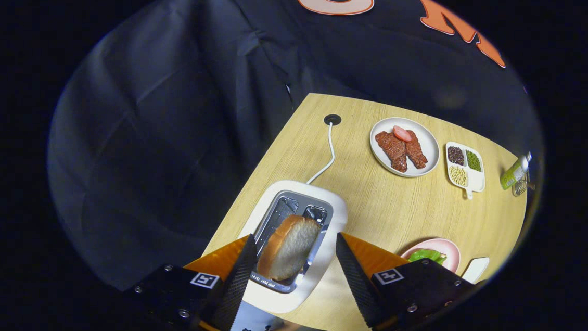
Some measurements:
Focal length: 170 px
<question>Along the viewing direction, how far away is the white plate at (427,144)?</question>
<answer>37.6 centimeters</answer>
<question>Pick the nearer of the wooden table at (399,212) and the surface at (271,222).</question>
<answer>the surface at (271,222)</answer>
<question>Could you work out the distance between the white toaster at (336,207) and the surface at (372,69)?</question>
<answer>62.9 centimeters</answer>
